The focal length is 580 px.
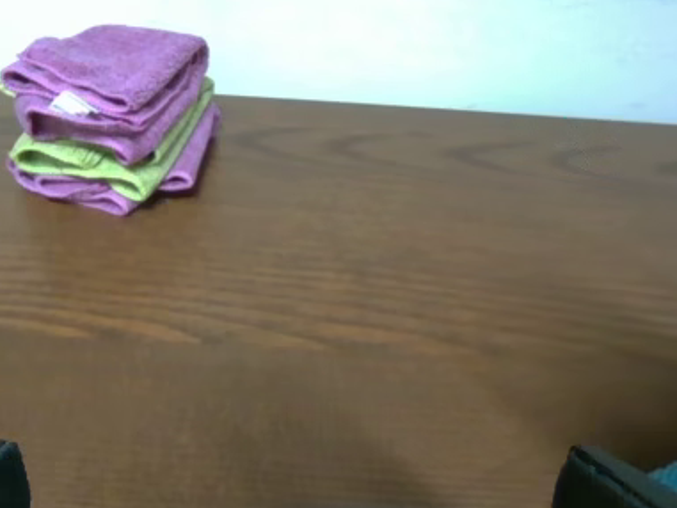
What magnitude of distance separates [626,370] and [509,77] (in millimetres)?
373

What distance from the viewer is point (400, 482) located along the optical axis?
0.265 meters

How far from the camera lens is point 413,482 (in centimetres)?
26.6

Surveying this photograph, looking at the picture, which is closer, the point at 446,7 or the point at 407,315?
the point at 407,315

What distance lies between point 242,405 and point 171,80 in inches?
10.07

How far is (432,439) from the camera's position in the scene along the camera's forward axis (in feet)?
0.937

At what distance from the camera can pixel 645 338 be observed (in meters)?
0.367

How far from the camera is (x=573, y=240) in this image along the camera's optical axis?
17.50 inches

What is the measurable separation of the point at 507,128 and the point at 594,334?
0.292 m

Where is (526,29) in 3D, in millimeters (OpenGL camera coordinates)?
(184, 222, -592)

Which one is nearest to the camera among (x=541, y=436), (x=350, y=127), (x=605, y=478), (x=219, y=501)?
(x=605, y=478)

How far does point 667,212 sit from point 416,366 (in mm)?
298

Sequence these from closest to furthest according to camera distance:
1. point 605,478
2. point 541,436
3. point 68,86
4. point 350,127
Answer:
point 605,478 < point 541,436 < point 68,86 < point 350,127

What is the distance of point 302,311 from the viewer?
0.348m

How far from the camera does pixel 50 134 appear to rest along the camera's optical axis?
1.193 ft

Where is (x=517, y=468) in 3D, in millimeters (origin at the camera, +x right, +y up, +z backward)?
(85, -102, -279)

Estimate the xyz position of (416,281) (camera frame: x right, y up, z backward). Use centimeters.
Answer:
(5.0, -1.8, -38.3)

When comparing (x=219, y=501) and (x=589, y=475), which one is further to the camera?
(x=219, y=501)

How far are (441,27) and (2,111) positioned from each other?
1.410 ft

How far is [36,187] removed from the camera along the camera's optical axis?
0.395m

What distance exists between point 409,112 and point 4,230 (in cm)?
39.5

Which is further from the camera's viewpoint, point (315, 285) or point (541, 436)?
point (315, 285)

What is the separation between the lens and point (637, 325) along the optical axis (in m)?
0.376
